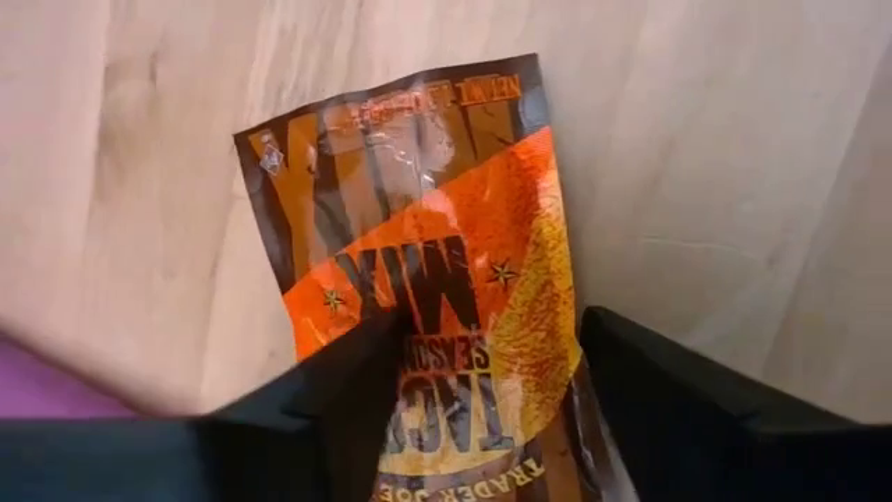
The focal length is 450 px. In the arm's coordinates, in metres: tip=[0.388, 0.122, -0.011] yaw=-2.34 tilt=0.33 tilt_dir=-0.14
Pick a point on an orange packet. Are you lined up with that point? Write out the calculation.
Orange packet: at (420, 265)
Going straight down, the gripper lands at: (491, 334)
Error right in the picture ≈ -0.013 m
Error up in the picture ≈ 0.018 m
Picture right, in the arm's axes = (cos(yaw), sin(yaw)) = (cos(-2.34), sin(-2.34)) = (-0.696, -0.718)
Picture up, in the arm's axes = (-sin(yaw), cos(yaw)) = (0.718, -0.696)
Move = error right × picture right + error up × picture up = -0.013 × (-0.696, -0.718) + 0.018 × (0.718, -0.696) = (0.022, -0.003) m
Goal = tip + move = (0.388, 0.122) + (0.022, -0.003) = (0.410, 0.119) m
Distance to move = √(0.022² + (-0.003)²) = 0.022 m
Lined up (within 0.02 m)? 0.022 ≥ 0.02, so no
